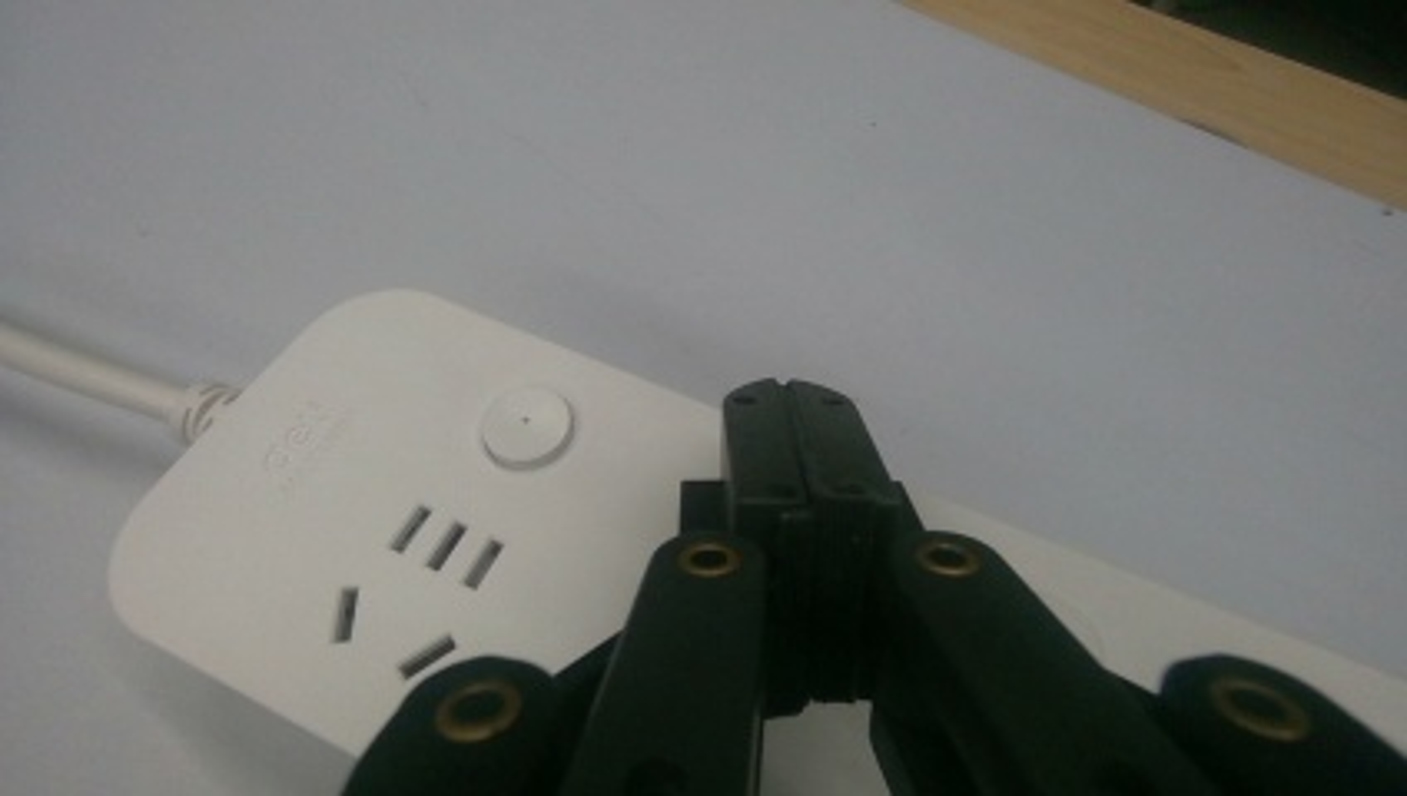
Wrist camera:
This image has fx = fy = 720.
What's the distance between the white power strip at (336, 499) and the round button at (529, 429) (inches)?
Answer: 1.2
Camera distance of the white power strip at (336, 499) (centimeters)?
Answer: 10.7
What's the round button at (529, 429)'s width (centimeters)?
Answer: 1.4
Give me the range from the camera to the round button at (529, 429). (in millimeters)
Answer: 113
